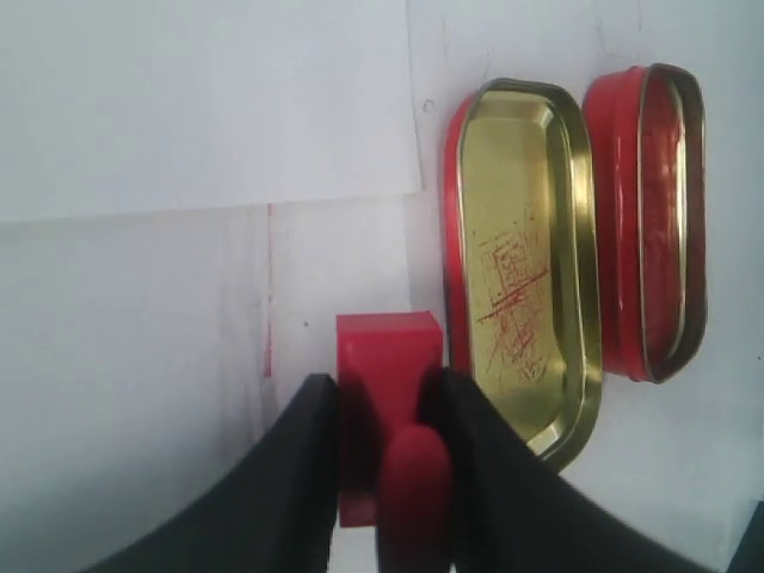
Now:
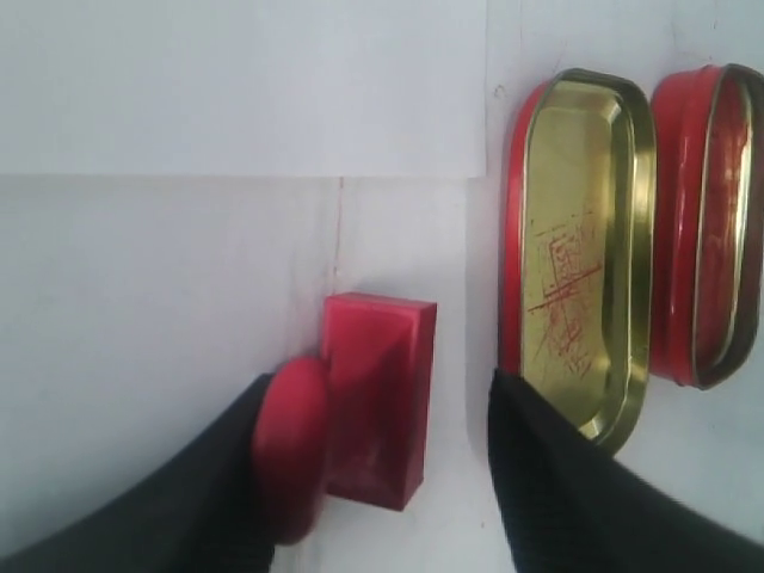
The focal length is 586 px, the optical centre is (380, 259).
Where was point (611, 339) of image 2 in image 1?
[564, 341]
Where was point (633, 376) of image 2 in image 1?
[589, 377]
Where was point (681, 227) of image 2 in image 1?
[621, 226]
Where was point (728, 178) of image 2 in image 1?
[666, 174]
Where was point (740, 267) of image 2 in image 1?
[685, 259]
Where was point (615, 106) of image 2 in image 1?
[547, 112]
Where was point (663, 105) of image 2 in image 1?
[593, 108]
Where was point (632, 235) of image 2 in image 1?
[575, 238]
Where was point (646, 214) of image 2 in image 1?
[587, 216]
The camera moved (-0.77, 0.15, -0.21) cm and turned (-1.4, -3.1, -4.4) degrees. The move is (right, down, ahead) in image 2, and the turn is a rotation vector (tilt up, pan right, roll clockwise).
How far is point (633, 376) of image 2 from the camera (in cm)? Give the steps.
In image 1: (589, 377)
Lens distortion: small
Corrected for the turn = (589, 377) rotated by (1.4, 3.1, 4.4) degrees = (615, 382)
Disparity in x = 615 − 633 = -18 px
Pixels from centre = 615 − 380 = 235 px
Depth = (focal length × move right − pixels from centre × move ahead) ÷ disparity = (586 × (-0.77) − 235 × (-0.21)) ÷ (-18) = (-451.22 − (-49.35)) ÷ (-18) = -401.87 ÷ (-18) = 22.3 cm
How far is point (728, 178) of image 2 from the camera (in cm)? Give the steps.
In image 1: (666, 174)
Lens distortion: small
Corrected for the turn = (666, 174) rotated by (1.4, 3.1, 4.4) degrees = (714, 181)
Disparity in x = 714 − 728 = -14 px
Pixels from centre = 714 − 380 = 334 px
Depth = (focal length × move right − pixels from centre × move ahead) ÷ disparity = (586 × (-0.77) − 334 × (-0.21)) ÷ (-14) = (-451.22 − (-70.14)) ÷ (-14) = -381.08 ÷ (-14) = 27.2 cm
